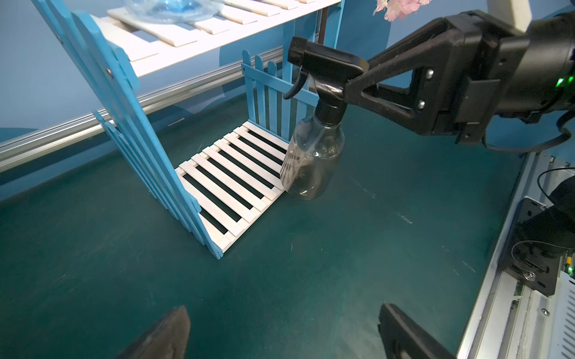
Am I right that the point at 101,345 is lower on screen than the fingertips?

Yes.

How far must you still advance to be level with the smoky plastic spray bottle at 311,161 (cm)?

16 centimeters or so.

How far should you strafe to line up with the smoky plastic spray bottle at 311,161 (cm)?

Roughly 3 centimeters to the right for the smoky plastic spray bottle at 311,161.

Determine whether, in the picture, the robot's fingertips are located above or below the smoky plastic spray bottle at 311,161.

The robot's fingertips appear below the smoky plastic spray bottle at 311,161 in the picture.

